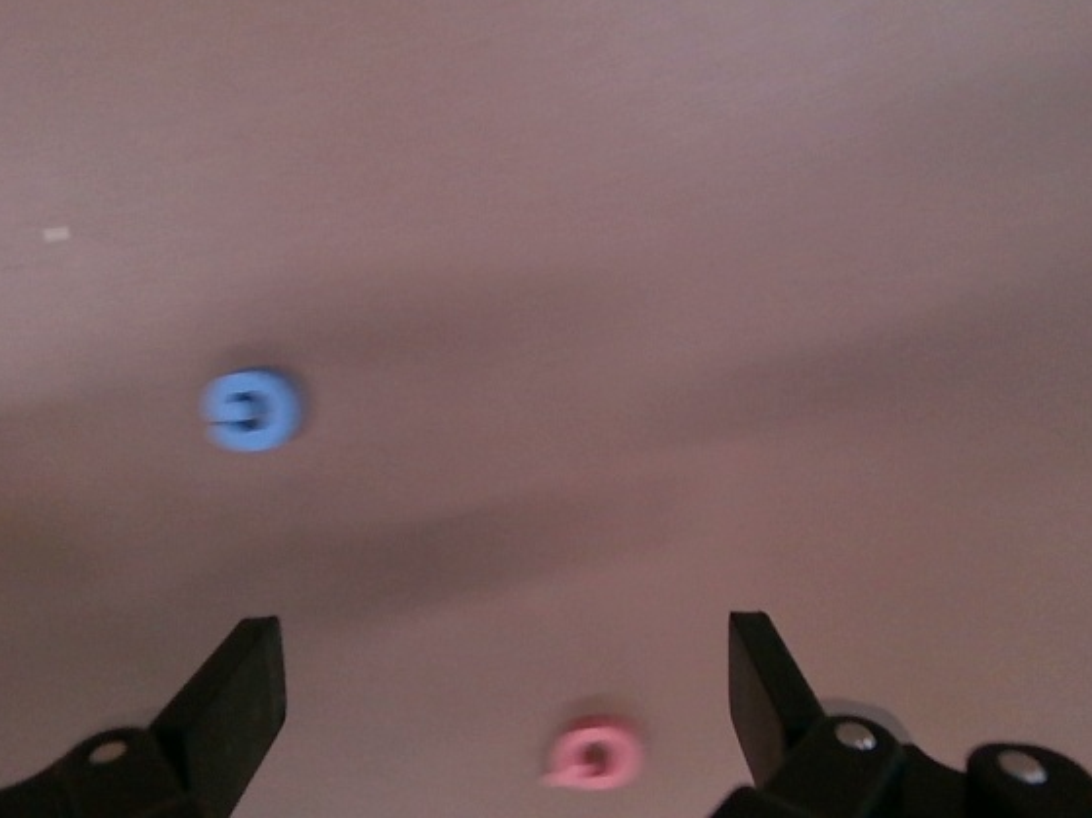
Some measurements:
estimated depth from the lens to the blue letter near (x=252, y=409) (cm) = 28.1
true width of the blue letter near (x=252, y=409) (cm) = 3.8
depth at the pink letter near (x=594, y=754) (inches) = 12.7
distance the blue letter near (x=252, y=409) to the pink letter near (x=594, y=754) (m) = 0.203
